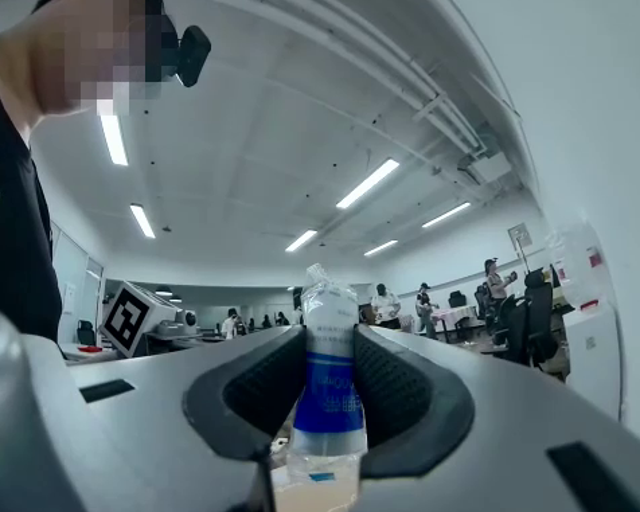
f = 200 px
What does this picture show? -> A gripper holds a clear plastic-wrapped item with a blue label in a large white room, with a person close by on the left and others working in the background.
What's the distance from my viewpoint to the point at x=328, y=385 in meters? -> 0.11 m or so.
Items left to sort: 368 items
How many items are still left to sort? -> 368 items.
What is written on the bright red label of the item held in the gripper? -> The label is blue, not red.
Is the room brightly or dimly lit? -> Brightly lit, by ceiling lights.
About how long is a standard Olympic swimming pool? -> An Olympic swimming pool is 50 metres long.
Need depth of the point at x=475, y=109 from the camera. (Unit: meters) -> Somewhere near 2.01 m.
